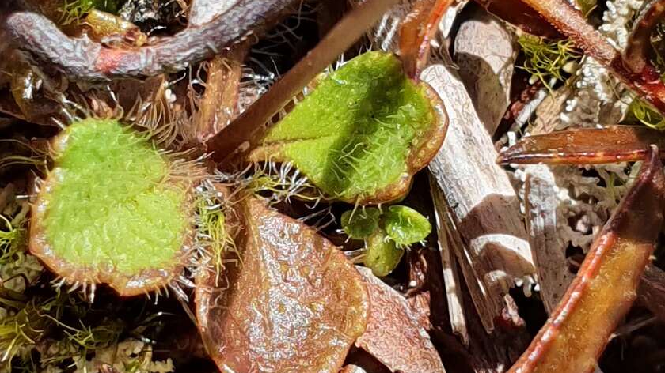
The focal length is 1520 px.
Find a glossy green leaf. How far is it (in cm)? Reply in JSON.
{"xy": [359, 130], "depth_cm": 10.3}
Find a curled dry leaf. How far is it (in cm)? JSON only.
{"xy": [279, 309], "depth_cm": 10.3}
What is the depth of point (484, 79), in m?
0.111
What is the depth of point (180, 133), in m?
0.105
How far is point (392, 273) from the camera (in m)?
0.111
